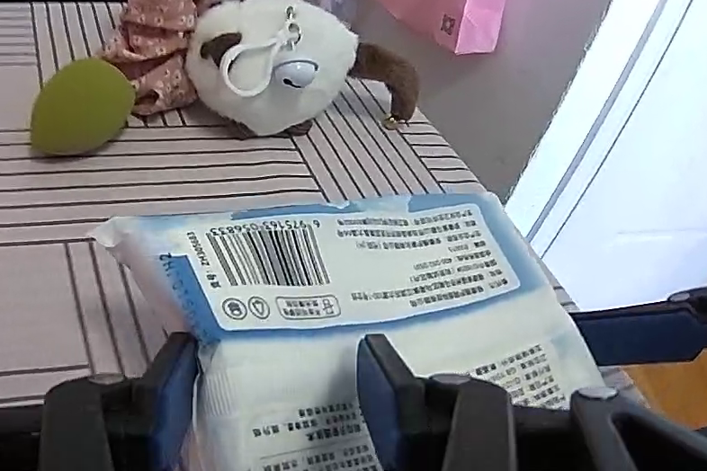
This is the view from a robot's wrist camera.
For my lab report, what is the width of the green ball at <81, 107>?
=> 5.2 cm wide.
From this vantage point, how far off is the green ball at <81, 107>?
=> 28.9 cm from the camera.
